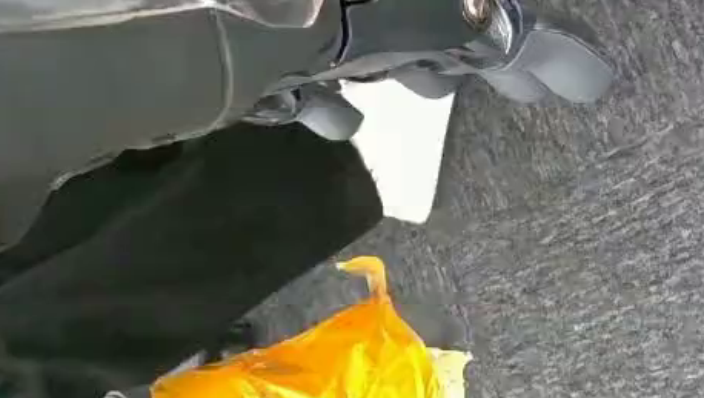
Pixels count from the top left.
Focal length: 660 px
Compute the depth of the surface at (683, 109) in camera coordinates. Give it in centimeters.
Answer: 58 centimeters
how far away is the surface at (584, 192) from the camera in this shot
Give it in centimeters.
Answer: 64 centimeters
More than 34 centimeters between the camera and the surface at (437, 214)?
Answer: yep
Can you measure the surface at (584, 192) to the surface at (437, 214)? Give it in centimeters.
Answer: 19 centimeters
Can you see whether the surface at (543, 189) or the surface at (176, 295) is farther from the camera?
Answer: the surface at (543, 189)
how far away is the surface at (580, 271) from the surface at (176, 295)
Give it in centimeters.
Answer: 38 centimeters
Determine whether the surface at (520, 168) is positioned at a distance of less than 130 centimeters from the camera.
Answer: yep
